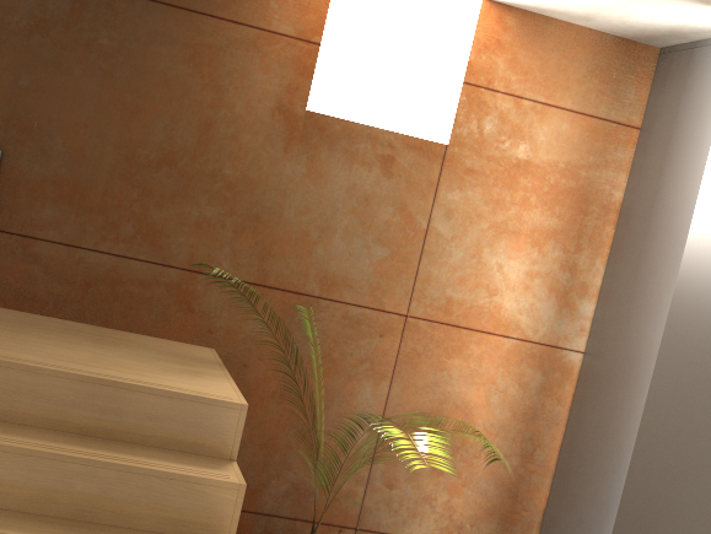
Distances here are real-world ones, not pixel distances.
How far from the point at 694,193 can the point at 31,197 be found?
248cm

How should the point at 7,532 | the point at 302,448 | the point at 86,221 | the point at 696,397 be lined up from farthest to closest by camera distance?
the point at 302,448 > the point at 86,221 > the point at 696,397 > the point at 7,532

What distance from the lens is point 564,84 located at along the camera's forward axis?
453 centimetres

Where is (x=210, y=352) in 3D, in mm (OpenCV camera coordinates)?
(-559, 332, 4177)

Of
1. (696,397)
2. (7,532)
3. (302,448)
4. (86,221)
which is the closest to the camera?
(7,532)

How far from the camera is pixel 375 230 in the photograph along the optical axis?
4403mm

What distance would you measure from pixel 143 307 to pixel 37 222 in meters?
0.51

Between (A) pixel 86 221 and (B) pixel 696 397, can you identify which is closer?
(B) pixel 696 397

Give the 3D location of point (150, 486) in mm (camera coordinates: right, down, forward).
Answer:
(-577, 619, 3032)

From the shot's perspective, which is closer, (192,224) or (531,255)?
(192,224)

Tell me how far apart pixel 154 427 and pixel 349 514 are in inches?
57.6

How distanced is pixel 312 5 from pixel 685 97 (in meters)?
1.50

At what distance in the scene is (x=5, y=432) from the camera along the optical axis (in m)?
3.05

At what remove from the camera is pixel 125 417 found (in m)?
3.25

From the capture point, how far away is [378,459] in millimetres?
4502

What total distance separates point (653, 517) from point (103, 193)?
232 centimetres

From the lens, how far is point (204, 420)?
3.30 m

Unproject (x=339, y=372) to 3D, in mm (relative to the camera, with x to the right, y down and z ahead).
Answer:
(-66, 431, 4428)

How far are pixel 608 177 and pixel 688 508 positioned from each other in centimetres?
157

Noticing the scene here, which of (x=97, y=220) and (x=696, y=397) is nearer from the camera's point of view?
(x=696, y=397)

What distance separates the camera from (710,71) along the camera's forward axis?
418cm

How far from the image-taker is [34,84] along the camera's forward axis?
4.04 m

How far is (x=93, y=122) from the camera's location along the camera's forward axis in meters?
4.11
